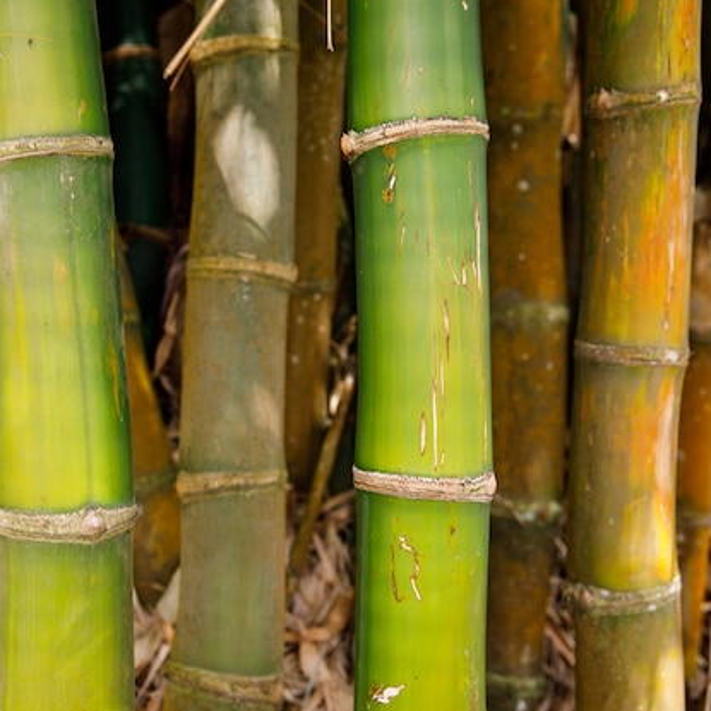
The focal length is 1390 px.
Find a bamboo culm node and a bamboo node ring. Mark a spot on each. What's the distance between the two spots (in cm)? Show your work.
Bamboo culm node: at (64, 525), depth ≈ 99.4 cm
Bamboo node ring: at (408, 132), depth ≈ 100.6 cm
Gap across the image ≈ 37.4 cm
Depth gap = 100.6 − 99.4 = 1.2 cm
Total distance = √(gap across the image² + depth gap²) = √(37.4² + 1.2²) = 37.4 cm
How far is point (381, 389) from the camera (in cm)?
103.4
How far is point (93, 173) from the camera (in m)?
1.01
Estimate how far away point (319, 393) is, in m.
1.42
